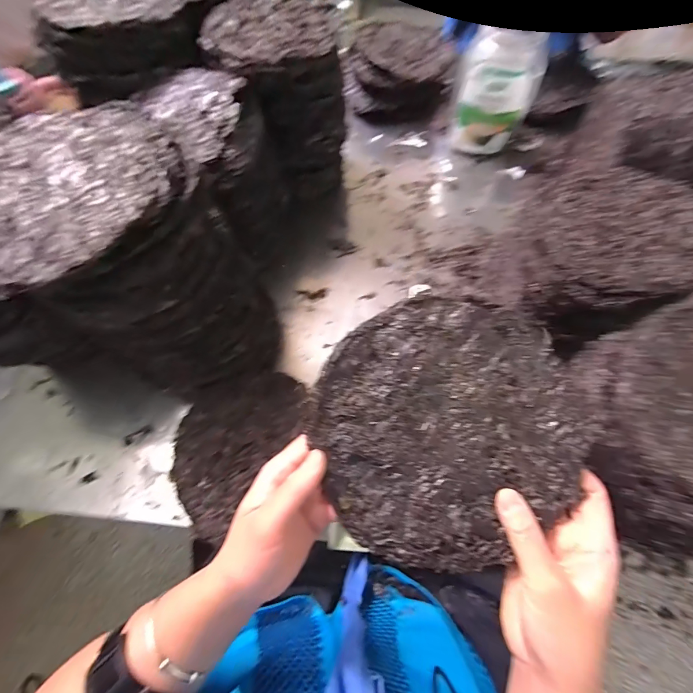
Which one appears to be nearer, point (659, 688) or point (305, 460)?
point (305, 460)

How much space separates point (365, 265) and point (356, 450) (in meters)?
0.46

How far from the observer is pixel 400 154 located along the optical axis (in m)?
0.78

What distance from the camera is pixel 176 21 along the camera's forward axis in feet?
1.67

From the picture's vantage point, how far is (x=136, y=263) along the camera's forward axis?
326 mm

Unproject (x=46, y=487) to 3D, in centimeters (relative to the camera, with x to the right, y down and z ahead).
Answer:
(-41.7, 19.6, 49.0)

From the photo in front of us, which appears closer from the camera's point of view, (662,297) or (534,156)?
(662,297)

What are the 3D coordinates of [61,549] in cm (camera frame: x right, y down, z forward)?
(-83.7, 59.5, 103.4)

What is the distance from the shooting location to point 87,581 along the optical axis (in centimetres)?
102.4

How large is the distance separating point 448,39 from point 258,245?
648 mm

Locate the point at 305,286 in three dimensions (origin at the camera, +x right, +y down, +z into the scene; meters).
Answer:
(-0.075, -0.109, 0.642)

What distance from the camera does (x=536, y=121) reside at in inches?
30.35

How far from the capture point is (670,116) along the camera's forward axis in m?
0.51

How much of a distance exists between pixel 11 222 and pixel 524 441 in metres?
0.47

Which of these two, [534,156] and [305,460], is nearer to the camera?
[305,460]

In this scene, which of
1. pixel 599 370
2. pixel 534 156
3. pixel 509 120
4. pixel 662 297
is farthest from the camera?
pixel 534 156

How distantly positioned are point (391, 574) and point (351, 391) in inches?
13.31

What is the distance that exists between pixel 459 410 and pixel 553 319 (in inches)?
11.78

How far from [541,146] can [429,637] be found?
0.91m

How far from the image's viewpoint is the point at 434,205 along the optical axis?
0.71 metres

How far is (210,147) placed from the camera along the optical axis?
0.45 metres

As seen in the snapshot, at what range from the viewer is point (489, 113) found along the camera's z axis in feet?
2.24

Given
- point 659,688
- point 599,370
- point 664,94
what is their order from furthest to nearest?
point 659,688
point 664,94
point 599,370
